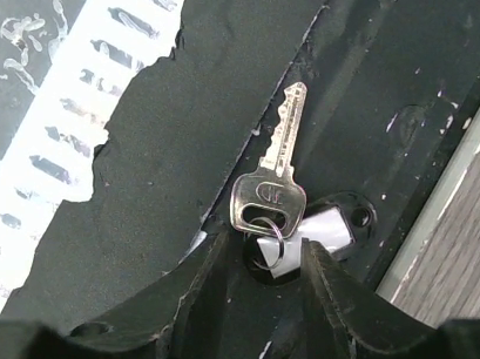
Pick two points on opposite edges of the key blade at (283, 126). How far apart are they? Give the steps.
True size ≈ 2.9 cm
Endpoints: (275, 173), (290, 86)
Apparent size = √((290 - 275)² + (173 - 86)²) = 88 px
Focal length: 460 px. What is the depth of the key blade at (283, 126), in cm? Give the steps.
Depth = focal length × true size / apparent size = 460 × 2.9 / 88 = 15.2 cm
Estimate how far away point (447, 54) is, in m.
0.159
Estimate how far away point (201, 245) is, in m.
0.138
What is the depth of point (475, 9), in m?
0.159
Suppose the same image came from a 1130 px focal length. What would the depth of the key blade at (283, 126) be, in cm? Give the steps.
Depth = focal length × true size / apparent size = 1130 × 2.9 / 88 = 37.2 cm
